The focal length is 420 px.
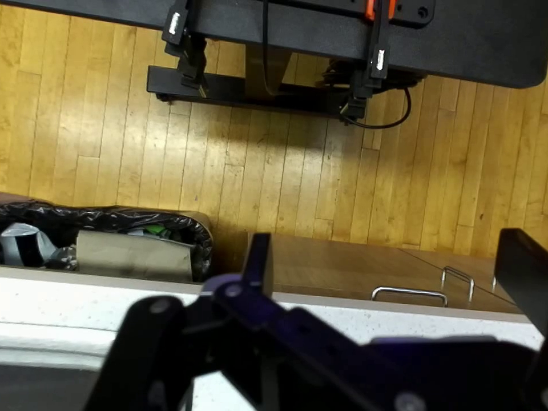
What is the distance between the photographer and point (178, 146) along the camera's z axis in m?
1.24

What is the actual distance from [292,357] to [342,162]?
3.965 feet

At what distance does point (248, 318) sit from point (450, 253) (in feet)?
4.21

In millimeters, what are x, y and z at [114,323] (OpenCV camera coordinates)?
(-151, 113, 412)

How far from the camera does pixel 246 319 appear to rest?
10.4 cm

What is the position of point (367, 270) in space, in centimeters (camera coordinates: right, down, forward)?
(17.9, 12.3, 78.4)

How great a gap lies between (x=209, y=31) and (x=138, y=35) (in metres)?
0.93

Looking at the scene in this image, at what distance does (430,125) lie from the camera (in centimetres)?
127.8

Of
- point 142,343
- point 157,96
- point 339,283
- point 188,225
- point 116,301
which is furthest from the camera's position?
point 157,96

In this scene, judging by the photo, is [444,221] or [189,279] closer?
[189,279]

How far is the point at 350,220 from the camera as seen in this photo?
1.27 metres

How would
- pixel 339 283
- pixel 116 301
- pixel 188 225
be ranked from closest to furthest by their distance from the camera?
pixel 116 301 → pixel 339 283 → pixel 188 225

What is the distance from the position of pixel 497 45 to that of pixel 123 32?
1.07 meters

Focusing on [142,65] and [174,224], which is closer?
[174,224]

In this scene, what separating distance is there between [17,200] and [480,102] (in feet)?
4.48

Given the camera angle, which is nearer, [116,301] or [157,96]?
[116,301]

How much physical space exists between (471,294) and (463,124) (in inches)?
30.94

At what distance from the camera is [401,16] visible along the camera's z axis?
0.42 meters

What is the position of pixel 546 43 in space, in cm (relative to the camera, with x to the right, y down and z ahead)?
(30.8, -18.3, 45.3)

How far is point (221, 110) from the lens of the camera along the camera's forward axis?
1245 millimetres

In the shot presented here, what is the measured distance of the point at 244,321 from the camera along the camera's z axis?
10.4 centimetres

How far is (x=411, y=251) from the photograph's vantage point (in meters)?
1.17

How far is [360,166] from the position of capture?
1269 mm
